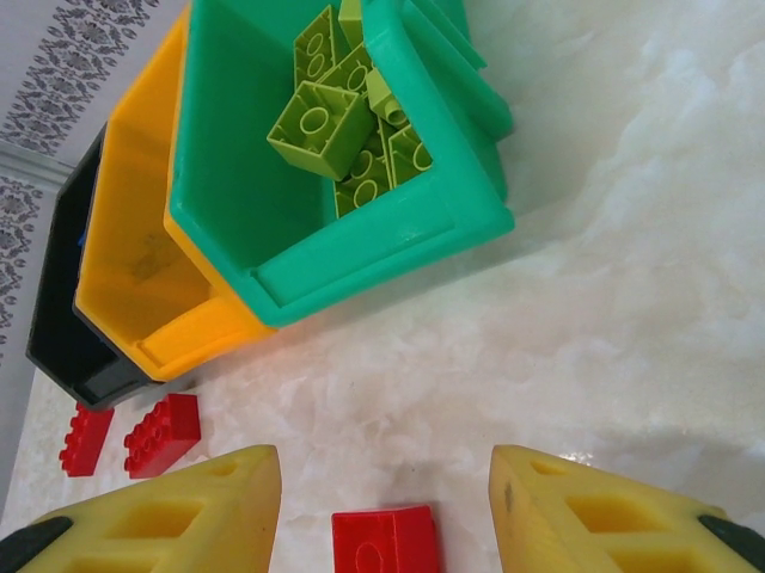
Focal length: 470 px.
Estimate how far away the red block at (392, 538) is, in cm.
16.8
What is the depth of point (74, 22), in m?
0.499
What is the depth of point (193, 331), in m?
0.244
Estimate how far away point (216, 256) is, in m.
0.197
